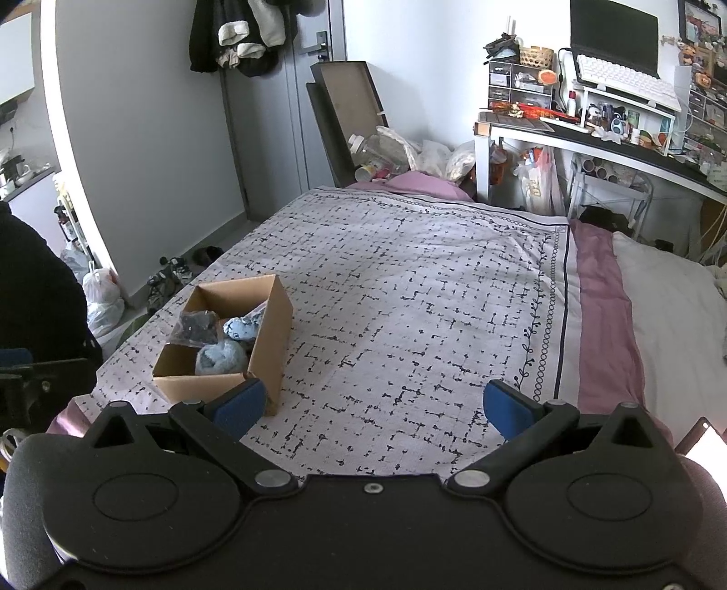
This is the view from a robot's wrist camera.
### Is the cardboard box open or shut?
Open

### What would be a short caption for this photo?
Patterned bedding in a cluttered room

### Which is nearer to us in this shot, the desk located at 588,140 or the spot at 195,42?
desk located at 588,140

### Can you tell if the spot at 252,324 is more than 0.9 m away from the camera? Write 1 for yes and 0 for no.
0

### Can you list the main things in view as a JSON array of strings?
["cardboard box", "patterned sheet", "desk", "monitor", "white keyboard", "door", "hanging jackets", "shoes", "plastic bags", "black gripper"]

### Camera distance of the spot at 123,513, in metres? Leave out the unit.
0.037

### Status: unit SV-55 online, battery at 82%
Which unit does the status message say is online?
The unit that is online is SV-55.

